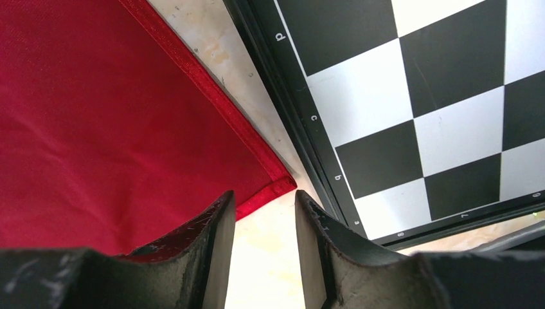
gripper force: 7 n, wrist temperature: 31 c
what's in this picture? a red cloth and part of a black-and-white chequered board lie on a pale surface, with two dark gripper fingers at the bottom edge.
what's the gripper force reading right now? the gripper force is 7 n.
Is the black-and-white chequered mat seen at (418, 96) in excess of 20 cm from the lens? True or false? false
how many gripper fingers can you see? two
